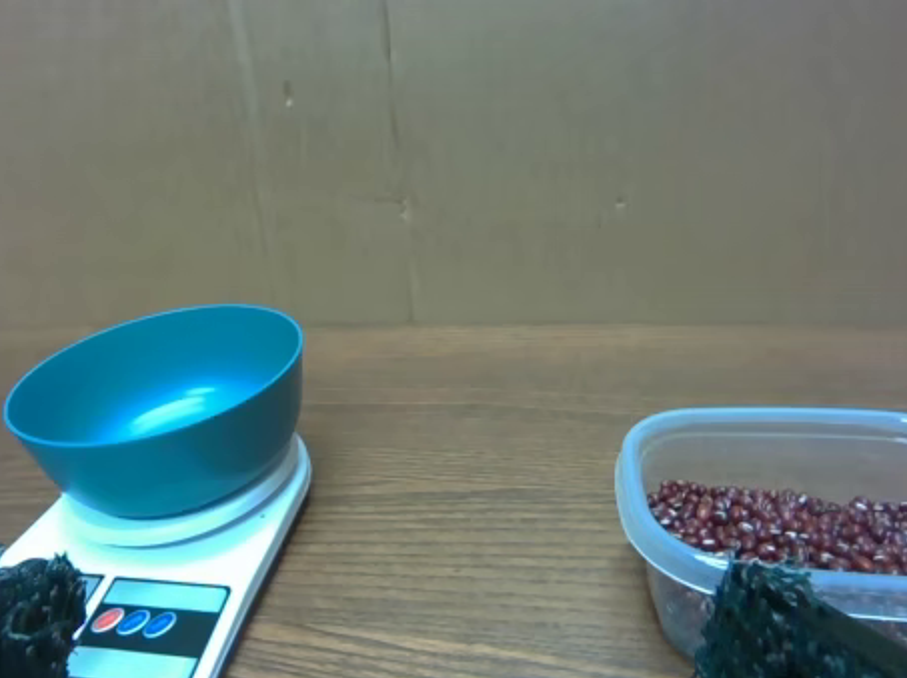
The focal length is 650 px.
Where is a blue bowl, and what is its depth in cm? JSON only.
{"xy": [155, 413], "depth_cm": 43.9}
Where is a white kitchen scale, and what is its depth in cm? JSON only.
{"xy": [177, 571], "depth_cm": 33.6}
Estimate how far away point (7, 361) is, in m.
0.681
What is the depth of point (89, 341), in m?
0.421
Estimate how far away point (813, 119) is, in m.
0.498
